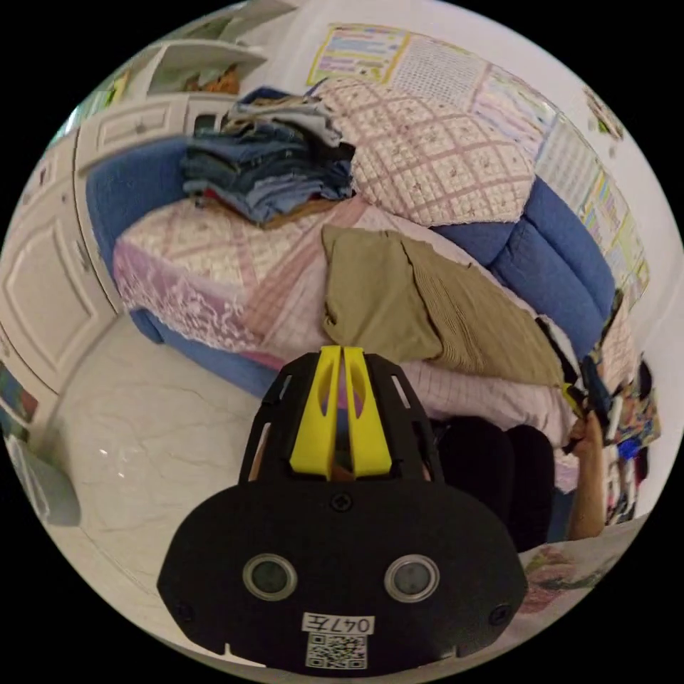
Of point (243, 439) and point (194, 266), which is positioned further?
point (243, 439)

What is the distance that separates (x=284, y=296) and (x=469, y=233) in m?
1.048

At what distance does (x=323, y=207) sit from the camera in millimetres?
704

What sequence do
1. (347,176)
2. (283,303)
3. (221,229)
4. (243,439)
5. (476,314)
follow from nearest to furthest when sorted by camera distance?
(283,303) < (221,229) < (476,314) < (347,176) < (243,439)

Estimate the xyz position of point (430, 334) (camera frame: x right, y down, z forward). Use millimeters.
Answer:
(180, -31, 402)

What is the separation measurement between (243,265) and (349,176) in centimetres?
69.5

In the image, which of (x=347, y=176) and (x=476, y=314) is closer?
(x=476, y=314)

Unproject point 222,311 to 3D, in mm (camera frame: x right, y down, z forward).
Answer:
(-252, -77, 363)

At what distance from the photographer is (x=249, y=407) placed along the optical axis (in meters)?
0.932

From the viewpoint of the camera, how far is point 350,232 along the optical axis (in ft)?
1.890

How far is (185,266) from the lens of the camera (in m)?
0.363

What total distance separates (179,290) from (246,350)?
22.3cm

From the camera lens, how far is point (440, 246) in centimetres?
82.5

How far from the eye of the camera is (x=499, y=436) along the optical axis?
1.052 ft

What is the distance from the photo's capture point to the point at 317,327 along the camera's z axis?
36.4cm

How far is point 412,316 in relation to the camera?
0.417 m

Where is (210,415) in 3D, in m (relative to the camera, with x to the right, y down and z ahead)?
(-0.688, 0.338, 0.851)

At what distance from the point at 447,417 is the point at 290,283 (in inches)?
17.43

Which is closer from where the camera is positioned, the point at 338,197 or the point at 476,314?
the point at 476,314

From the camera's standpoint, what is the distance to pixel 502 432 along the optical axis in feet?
1.080

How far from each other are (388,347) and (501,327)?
555 mm

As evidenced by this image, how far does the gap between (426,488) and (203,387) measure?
3.850 feet

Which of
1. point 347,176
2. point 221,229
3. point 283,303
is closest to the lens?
point 283,303
